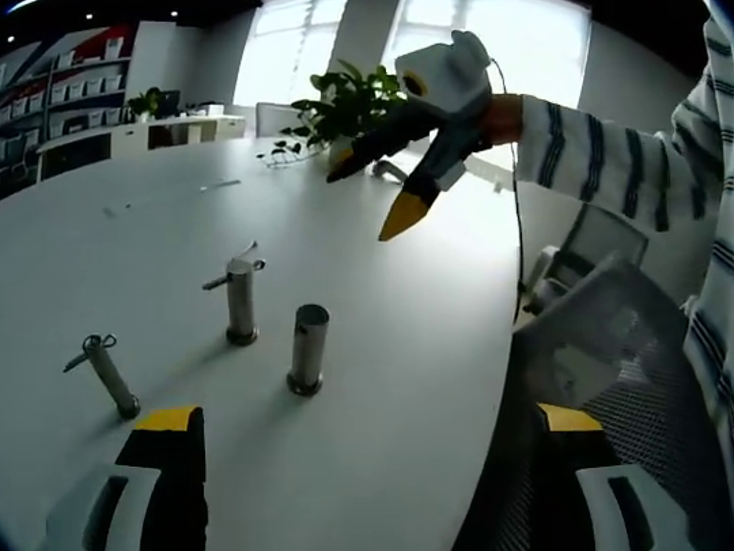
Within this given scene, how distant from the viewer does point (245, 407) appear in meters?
0.16

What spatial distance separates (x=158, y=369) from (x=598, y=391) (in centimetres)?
35.7

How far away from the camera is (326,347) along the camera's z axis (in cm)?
23.0

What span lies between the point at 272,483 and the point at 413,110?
0.32 meters

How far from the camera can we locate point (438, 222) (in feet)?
1.96

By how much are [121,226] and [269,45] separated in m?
4.05

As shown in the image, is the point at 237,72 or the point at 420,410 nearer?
the point at 420,410

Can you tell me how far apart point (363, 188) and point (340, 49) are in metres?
2.69

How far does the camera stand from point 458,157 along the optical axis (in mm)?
221

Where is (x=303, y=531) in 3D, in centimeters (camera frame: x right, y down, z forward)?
(-3.3, 13.5, 10.5)

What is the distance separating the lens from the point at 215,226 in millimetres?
361

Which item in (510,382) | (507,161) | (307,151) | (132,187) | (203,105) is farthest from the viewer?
(203,105)

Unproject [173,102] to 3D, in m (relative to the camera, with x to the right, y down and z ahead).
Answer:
(-2.340, -2.139, 2.459)

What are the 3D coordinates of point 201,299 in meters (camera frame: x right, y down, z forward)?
(-0.153, 0.022, 0.236)

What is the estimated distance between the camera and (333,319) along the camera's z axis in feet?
0.86

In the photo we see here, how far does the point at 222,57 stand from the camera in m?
3.24

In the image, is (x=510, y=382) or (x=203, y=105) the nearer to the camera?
(x=510, y=382)

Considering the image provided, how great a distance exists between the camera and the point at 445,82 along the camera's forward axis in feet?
0.61

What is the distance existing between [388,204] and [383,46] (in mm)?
2507

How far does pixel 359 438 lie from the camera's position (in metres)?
0.17

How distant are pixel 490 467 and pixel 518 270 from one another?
0.41 metres

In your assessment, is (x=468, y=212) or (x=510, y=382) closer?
(x=510, y=382)

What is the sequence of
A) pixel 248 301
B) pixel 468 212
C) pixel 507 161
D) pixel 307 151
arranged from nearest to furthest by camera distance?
pixel 248 301, pixel 468 212, pixel 307 151, pixel 507 161
